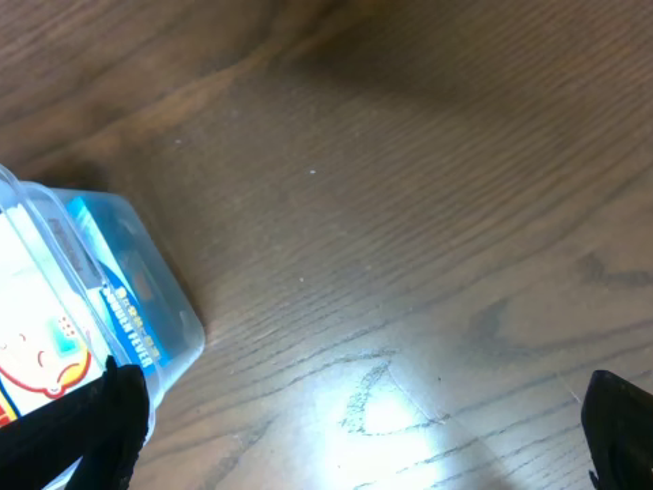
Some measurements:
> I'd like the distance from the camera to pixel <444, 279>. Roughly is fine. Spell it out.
two hundred fifty-five millimetres
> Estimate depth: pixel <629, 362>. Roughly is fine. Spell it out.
two hundred forty-seven millimetres
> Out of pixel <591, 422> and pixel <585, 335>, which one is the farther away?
pixel <585, 335>
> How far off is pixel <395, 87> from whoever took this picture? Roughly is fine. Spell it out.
two hundred forty-six millimetres
